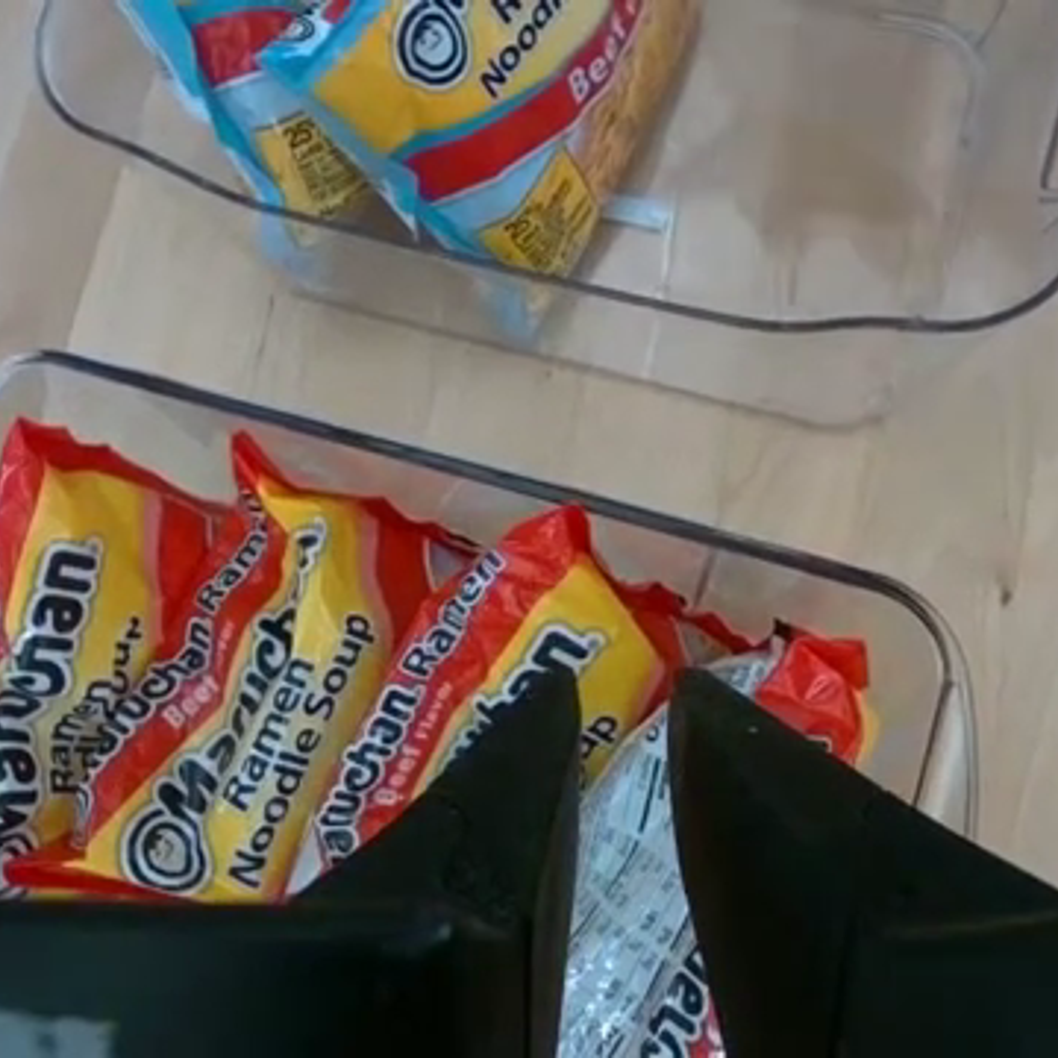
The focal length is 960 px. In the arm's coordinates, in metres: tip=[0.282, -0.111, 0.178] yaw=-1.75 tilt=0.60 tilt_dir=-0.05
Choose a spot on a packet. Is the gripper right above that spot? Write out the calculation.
Packet: at (483, 98)
Where the gripper would land: (618, 740)
Error right in the picture ≈ -0.031 m
Error up in the picture ≈ 0.162 m
Picture right, in the arm's axes = (cos(yaw), sin(yaw)) = (cos(-1.75), sin(-1.75)) = (-0.178, -0.984)
Picture up, in the arm's axes = (-sin(yaw), cos(yaw)) = (0.984, -0.178)
Move = error right × picture right + error up × picture up = -0.031 × (-0.178, -0.984) + 0.162 × (0.984, -0.178) = (0.165, 0.002) m
Goal = tip + move = (0.282, -0.111) + (0.165, 0.002) = (0.447, -0.109) m
Distance to move = √(0.165² + 0.002²) = 0.165 m
Lined up (within 0.02 m)? 0.165 ≥ 0.02, so no
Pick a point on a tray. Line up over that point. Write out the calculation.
Tray: at (868, 186)
Where the gripper would land: (618, 740)
Error right in the picture ≈ 0.087 m
Error up in the picture ≈ 0.181 m
Picture right, in the arm's axes = (cos(yaw), sin(yaw)) = (cos(-1.75), sin(-1.75)) = (-0.178, -0.984)
Picture up, in the arm's axes = (-sin(yaw), cos(yaw)) = (0.984, -0.178)
Move = error right × picture right + error up × picture up = 0.087 × (-0.178, -0.984) + 0.181 × (0.984, -0.178) = (0.163, -0.118) m
Goal = tip + move = (0.282, -0.111) + (0.163, -0.118) = (0.445, -0.229) m
Distance to move = √(0.163² + (-0.118)²) = 0.201 m
Lined up before the move (within 0.02 m)? 0.201 ≥ 0.02, so no
